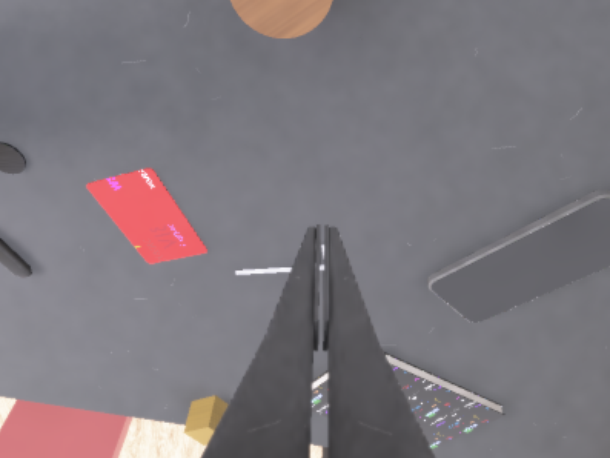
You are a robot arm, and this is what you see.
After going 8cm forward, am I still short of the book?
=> yes
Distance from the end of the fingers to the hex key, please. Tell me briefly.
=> approx 25.7cm
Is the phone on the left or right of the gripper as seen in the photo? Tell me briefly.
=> From what I can see, right.
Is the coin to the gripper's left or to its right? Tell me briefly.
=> Pretty sure it's left.
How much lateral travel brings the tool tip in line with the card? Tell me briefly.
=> Probably 12.9cm to the left.
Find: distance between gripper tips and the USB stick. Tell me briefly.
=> Roughly 35.3cm.
